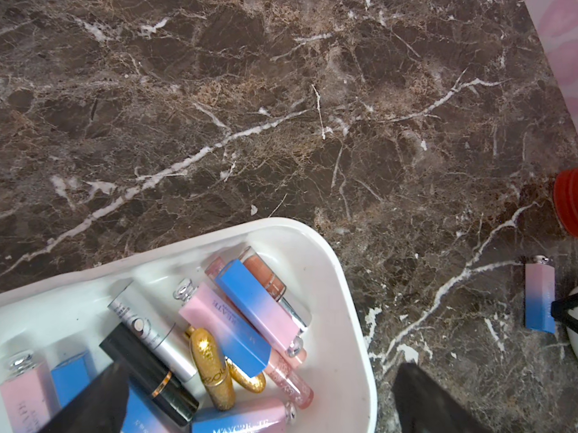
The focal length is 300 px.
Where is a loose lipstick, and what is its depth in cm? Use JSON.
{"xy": [539, 299], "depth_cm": 34.6}
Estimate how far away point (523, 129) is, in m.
0.409
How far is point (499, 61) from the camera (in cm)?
41.7
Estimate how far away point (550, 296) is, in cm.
34.7
